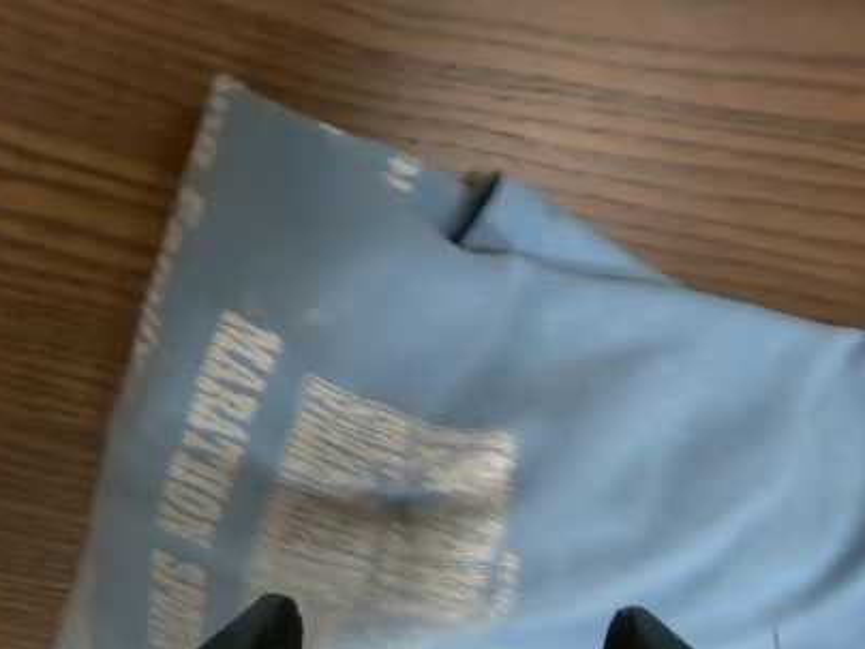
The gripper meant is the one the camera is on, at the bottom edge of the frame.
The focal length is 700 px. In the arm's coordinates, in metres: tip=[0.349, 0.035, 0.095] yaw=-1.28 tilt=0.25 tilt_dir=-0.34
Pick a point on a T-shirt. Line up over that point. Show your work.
T-shirt: pixel (467, 438)
Going straight down, the gripper lands at: (400, 419)
Gap right in the picture ≈ 0.018 m
Gap up in the picture ≈ -0.005 m
Picture right, in the arm's axes = (cos(yaw), sin(yaw)) = (cos(-1.28), sin(-1.28)) = (0.287, -0.958)
Picture up, in the arm's axes = (-sin(yaw), cos(yaw)) = (0.958, 0.287)
Move = gap right × picture right + gap up × picture up = 0.018 × (0.287, -0.958) + (-0.005) × (0.958, 0.287) = (0.000, -0.019) m
New position = tip + move = (0.349, 0.035) + (0.000, -0.019) = (0.349, 0.016) m
Length of the move = √(0.000² + (-0.019)²) = 0.019 m
Lined up before the move (within 0.02 m)? 0.019 < 0.02, so yes
